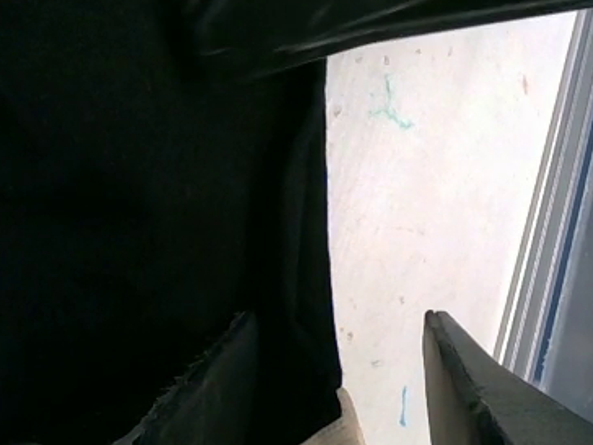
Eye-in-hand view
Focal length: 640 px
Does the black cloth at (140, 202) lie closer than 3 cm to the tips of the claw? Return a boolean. False
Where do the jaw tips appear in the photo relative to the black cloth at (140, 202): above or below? Below
